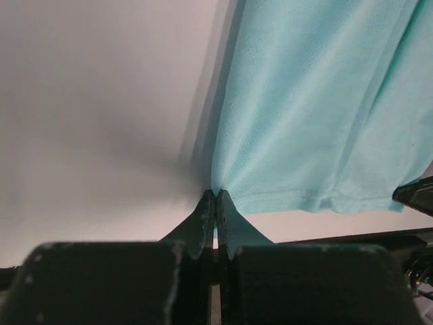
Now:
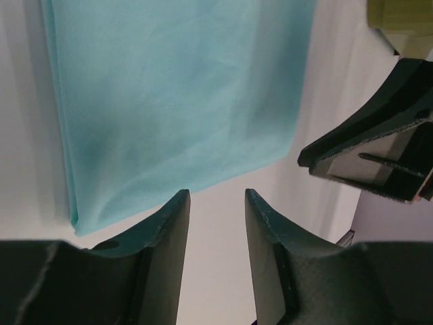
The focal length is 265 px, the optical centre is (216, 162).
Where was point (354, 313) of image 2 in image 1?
on the gripper
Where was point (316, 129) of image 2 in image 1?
out of view
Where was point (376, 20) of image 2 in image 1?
out of view
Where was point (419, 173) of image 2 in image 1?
out of view
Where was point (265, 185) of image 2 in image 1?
out of view
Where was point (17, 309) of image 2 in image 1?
on the gripper
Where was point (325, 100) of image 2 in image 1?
out of view
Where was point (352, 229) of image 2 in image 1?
out of view
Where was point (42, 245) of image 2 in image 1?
on the gripper
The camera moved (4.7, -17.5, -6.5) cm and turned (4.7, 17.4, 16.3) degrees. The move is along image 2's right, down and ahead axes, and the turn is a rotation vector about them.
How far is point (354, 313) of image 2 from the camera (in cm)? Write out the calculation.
Same point in image 1: it moves with the camera, so can't triangulate
Estimated depth ≈ 3.7 cm
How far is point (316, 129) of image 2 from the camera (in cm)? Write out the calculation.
Same point in image 1: out of view, so can't triangulate
Estimated depth ≈ 37.6 cm
